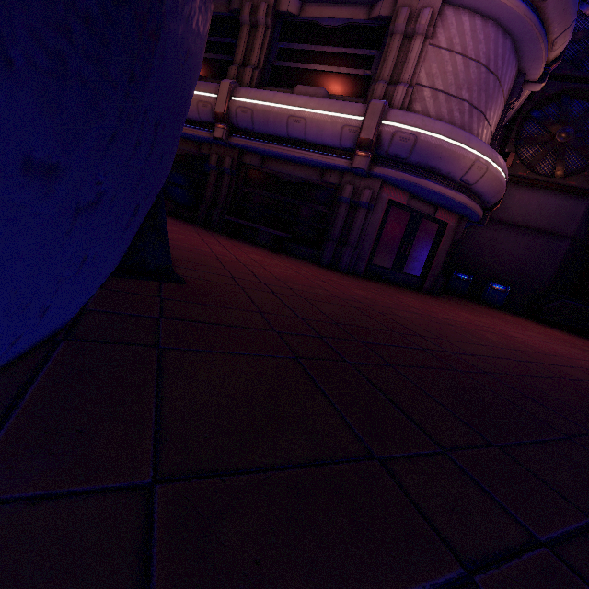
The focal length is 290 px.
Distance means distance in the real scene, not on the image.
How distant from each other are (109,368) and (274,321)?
1488 millimetres

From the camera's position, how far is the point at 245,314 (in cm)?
263

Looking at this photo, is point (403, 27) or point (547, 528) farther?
point (403, 27)

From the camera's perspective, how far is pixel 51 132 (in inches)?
26.3

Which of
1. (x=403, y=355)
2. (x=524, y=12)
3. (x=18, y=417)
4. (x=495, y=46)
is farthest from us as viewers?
(x=495, y=46)

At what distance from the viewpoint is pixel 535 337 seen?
286 inches

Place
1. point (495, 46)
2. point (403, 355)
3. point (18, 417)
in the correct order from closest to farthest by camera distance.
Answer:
point (18, 417)
point (403, 355)
point (495, 46)

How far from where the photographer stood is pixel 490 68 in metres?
8.39

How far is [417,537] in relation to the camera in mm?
961

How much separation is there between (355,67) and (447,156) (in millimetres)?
4172

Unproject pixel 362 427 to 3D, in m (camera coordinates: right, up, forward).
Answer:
(0.34, -0.66, 1.47)

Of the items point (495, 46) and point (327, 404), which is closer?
point (327, 404)

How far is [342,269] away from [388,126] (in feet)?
13.2

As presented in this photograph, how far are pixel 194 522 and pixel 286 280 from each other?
4.25 m

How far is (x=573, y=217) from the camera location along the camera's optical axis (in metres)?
13.7

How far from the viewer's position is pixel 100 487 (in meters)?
0.83

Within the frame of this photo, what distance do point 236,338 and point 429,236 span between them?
10.1m

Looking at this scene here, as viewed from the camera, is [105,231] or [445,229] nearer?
[105,231]

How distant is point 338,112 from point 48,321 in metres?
8.93

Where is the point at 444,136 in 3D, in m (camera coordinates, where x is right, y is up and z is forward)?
(3.93, 4.12, 7.70)

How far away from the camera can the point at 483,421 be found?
1916 millimetres

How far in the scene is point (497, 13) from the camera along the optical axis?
7738 millimetres

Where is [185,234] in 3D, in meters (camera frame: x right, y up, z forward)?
(-2.65, 1.46, 7.15)
